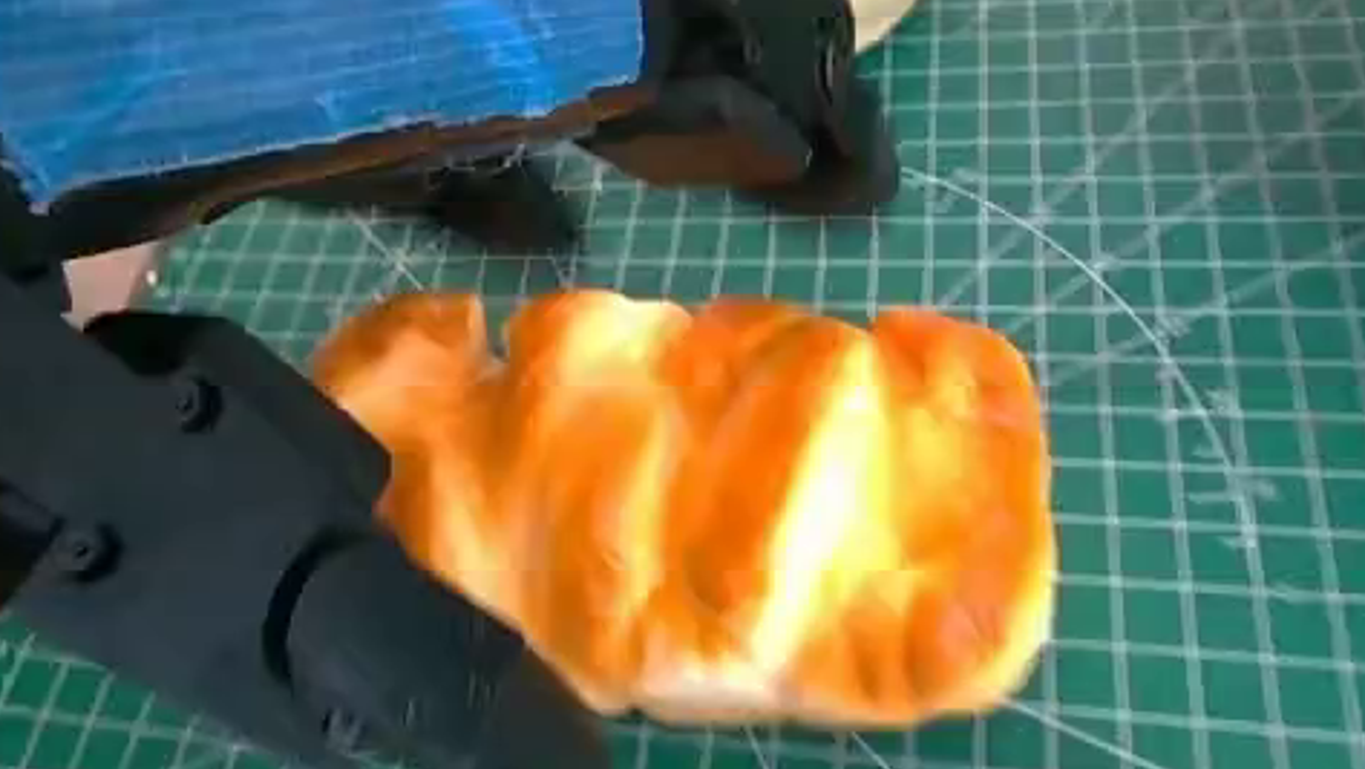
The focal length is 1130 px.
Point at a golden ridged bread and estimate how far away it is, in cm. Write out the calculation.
Position in the image: (741, 511)
Opposite edges: (676, 721), (689, 312)
Apparent span = sqrt((689 - 676)^2 + (721 - 312)^2) = 409 px
Real span: about 5.5 cm
Distance from the camera = focal length * real span / apparent span = 1130 * 5.5 / 409 = 15.2 cm
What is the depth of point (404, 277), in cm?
23.2
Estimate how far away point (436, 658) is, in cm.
9.4
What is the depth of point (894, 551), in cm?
13.9
